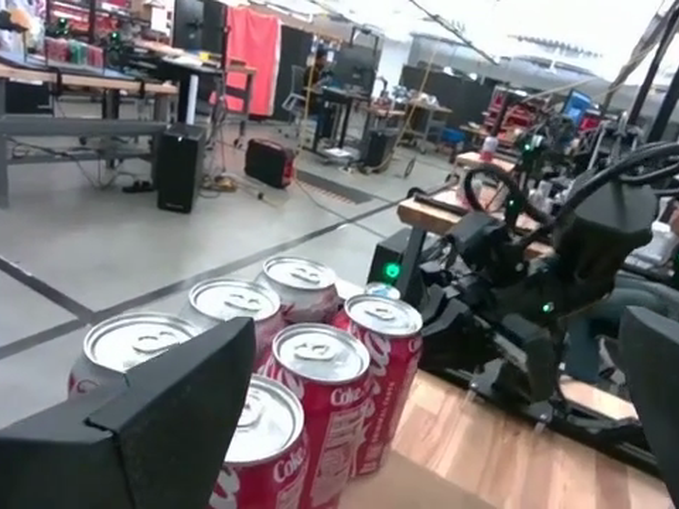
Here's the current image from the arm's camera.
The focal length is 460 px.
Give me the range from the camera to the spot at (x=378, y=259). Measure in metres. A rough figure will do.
About 2.33 m from the camera.
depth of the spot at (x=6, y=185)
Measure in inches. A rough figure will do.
Roughly 116 in.
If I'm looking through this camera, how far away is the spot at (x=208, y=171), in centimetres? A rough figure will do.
Roughly 415 cm.
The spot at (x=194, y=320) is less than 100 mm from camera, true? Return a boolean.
False
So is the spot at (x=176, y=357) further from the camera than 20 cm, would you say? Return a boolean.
False
